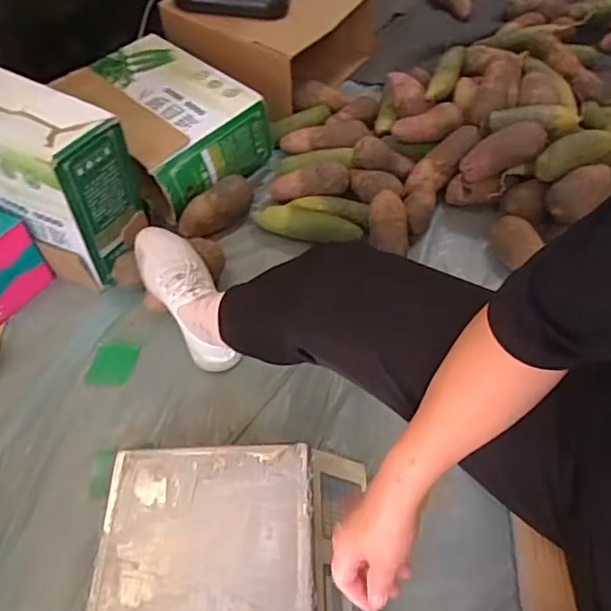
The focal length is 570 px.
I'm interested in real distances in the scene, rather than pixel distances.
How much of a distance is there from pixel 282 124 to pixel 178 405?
678mm

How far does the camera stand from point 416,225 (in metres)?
1.050

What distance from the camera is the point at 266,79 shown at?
3.978 ft

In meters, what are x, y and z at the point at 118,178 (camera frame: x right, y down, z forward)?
(-0.294, -0.201, 0.908)

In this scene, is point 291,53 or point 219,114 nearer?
point 219,114

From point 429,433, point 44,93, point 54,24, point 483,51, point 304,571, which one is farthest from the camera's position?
point 54,24

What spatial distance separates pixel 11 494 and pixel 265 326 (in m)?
0.439

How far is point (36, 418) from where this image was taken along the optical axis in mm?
836

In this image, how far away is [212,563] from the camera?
0.622 metres

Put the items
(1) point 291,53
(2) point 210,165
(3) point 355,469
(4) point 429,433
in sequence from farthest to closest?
(1) point 291,53
(2) point 210,165
(3) point 355,469
(4) point 429,433

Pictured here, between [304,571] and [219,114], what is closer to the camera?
[304,571]

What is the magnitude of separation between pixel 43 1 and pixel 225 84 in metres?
0.660

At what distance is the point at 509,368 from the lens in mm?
423

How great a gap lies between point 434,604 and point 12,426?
61.3 cm

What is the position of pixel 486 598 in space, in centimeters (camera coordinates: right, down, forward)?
(21.7, 35.0, 67.9)

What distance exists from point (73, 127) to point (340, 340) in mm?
562

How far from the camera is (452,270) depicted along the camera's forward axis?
1010mm

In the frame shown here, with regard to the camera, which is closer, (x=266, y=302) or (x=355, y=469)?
(x=266, y=302)

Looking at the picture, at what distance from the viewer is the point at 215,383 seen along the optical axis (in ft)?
2.863

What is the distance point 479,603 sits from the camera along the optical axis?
676mm

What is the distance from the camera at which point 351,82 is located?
4.516 feet

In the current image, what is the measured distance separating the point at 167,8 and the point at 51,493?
3.325 feet

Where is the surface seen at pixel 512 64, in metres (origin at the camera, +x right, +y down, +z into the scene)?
(0.442, -0.513, 1.180)
